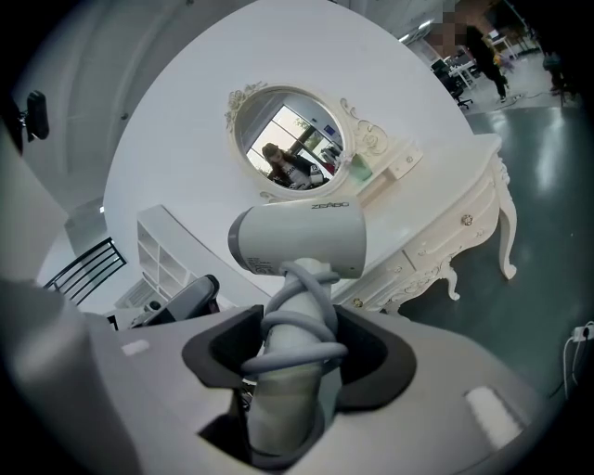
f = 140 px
* **nearer to lens (the spot at x=271, y=109 / the spot at x=302, y=239):** the spot at x=302, y=239
* **the spot at x=372, y=178 depth:** 0.503 m
* **more remote of the spot at x=368, y=303 and the spot at x=233, y=311:** the spot at x=368, y=303
* **distance to the spot at x=197, y=242 minus distance to the spot at x=277, y=131:** 0.385 m
* **range the spot at x=197, y=242 to the spot at x=277, y=131:** 0.989 m
* **the spot at x=368, y=303 ↔ the spot at x=271, y=109 distance:** 0.928 m
